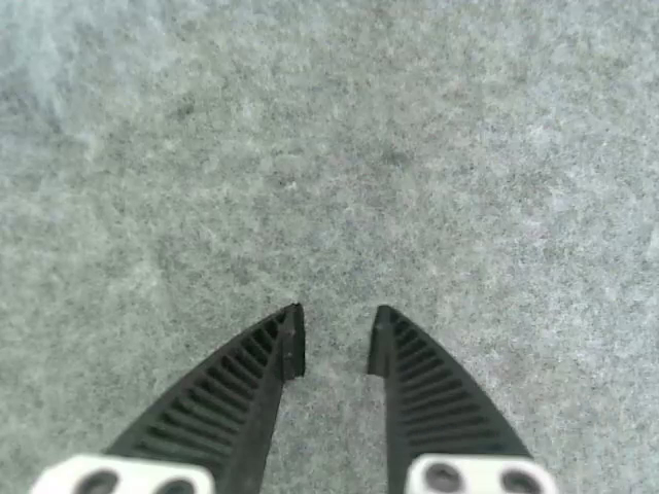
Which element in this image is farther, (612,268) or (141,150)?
(612,268)

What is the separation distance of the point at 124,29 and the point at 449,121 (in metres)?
0.105

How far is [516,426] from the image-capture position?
0.157 meters

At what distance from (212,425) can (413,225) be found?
0.092 m

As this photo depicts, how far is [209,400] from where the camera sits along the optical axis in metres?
0.092

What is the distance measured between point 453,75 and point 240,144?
0.077m

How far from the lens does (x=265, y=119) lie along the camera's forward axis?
145 mm

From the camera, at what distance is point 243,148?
0.468ft

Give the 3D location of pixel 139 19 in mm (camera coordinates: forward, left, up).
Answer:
(138, 54, 65)

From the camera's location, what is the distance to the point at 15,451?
123 millimetres

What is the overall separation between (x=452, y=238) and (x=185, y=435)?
0.106m

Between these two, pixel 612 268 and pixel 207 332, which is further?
pixel 612 268

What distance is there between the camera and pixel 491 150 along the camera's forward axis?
0.532ft

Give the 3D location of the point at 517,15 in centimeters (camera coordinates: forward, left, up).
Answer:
(16.9, -6.9, 8.1)

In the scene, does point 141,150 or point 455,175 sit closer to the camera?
point 141,150

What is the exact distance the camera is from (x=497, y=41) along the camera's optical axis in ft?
0.544

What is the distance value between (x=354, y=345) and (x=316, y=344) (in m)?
0.012

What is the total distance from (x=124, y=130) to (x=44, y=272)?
0.045 m

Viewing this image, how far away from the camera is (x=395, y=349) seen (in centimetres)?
11.3

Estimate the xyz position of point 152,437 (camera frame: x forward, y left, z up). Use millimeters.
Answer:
(82, 30, -34)

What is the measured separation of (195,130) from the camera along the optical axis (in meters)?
0.140
